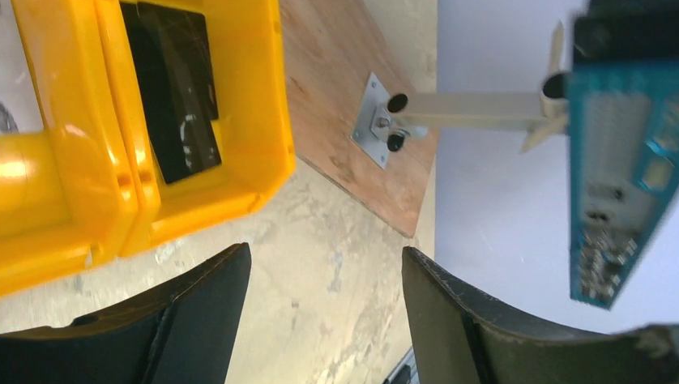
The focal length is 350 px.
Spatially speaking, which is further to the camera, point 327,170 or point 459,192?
point 459,192

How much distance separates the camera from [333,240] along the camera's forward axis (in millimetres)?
461

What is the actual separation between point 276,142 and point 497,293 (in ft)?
2.154

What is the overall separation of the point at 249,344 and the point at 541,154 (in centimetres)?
57.7

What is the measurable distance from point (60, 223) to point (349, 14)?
0.365m

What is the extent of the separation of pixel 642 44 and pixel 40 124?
0.286 metres

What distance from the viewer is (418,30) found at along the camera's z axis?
23.70 inches

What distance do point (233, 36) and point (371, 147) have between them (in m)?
0.259

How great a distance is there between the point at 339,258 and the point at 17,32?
0.378 m

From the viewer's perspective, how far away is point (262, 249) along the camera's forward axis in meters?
0.362

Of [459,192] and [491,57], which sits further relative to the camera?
[459,192]

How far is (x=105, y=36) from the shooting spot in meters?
0.165

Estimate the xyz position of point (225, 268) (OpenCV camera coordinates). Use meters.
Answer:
(-0.038, 0.025, 0.115)

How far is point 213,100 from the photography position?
0.971 ft

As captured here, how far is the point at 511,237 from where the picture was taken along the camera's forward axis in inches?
27.15

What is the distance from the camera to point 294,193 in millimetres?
393

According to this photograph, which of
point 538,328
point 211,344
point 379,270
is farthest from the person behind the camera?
point 379,270

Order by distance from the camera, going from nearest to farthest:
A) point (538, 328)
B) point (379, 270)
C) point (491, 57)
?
point (538, 328), point (379, 270), point (491, 57)

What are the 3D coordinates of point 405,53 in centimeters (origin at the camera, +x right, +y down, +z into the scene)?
(10.8, -22.7, 56.8)

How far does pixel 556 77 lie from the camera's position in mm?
297

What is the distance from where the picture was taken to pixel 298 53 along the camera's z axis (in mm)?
363

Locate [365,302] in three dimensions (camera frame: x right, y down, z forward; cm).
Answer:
(4.0, 17.3, 54.2)

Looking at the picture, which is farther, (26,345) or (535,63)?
(535,63)
